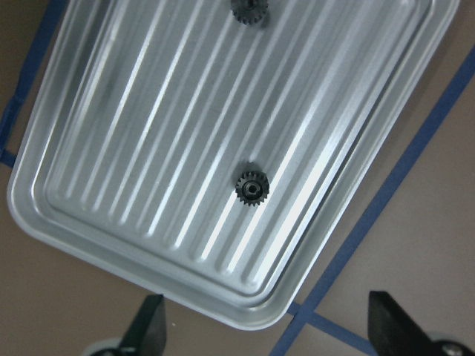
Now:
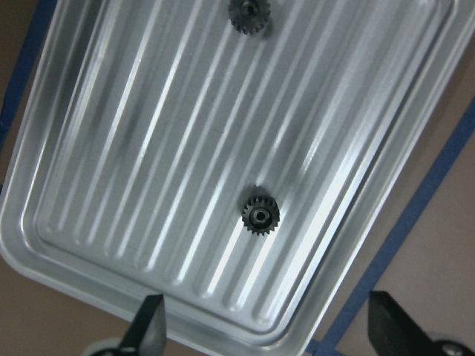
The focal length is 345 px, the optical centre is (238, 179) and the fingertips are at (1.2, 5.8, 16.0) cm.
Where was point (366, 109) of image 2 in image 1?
[350, 96]
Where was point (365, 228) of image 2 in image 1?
[344, 202]
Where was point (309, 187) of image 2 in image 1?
[296, 164]
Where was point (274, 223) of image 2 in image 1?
[264, 195]
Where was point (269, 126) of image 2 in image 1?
[263, 108]
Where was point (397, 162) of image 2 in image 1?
[375, 143]
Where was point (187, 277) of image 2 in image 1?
[183, 243]
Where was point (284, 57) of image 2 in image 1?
[279, 46]
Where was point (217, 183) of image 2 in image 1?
[214, 158]
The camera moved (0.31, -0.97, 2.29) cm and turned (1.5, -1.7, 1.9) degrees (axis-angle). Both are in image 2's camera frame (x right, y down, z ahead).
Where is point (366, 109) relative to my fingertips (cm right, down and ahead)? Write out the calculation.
In image 1: (350, 96)
Lens distortion: small
Corrected for the turn = (350, 96) rotated by (-1.5, 1.7, -1.9) degrees = (358, 101)
Disparity in x = 358 − 366 = -8 px, too small to triangulate
Depth by eye ≈ 19.6 cm
Right of the camera = (x − centre x) × depth ÷ focal length = (366 − 238) × 19.6 ÷ 345 = 7.3 cm
Down from the camera = (y − centre y) × depth ÷ focal length = (109 − 179) × 19.6 ÷ 345 = -4.0 cm
Offset = (right, down, depth) − fingertips = (7.3, -4.0, 19.6) − (1.2, 5.8, 16.0) = (6.1, -9.8, 3.6) cm
Is that point where the fingertips would close? no
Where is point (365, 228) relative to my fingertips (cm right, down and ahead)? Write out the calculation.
In image 1: (344, 202)
Lens distortion: small
Corrected for the turn = (344, 202) rotated by (-1.5, 1.7, -1.9) degrees = (356, 208)
Disparity in y = 208 − 228 = -20 px
Pixels from centre = 208 − 179 = 29 px
Depth = (focal length × move down − pixels from centre × move ahead) ÷ disparity = (345 × (-0.97) − 29 × 2.29) ÷ (-20) = (-334.65 − 66.41) ÷ (-20) = -401.06 ÷ (-20) = 20.1 cm
Right of the camera = (x − centre x) × depth ÷ focal length = (365 − 238) × 20.1 ÷ 345 = 7.4 cm
Down from the camera = (y − centre y) × depth ÷ focal length = (228 − 179) × 20.1 ÷ 345 = 2.9 cm
Offset = (right, down, depth) − fingertips = (7.4, 2.9, 20.1) − (1.2, 5.8, 16.0) = (6.2, -2.9, 4.1) cm
Is that point where the fingertips would close? no
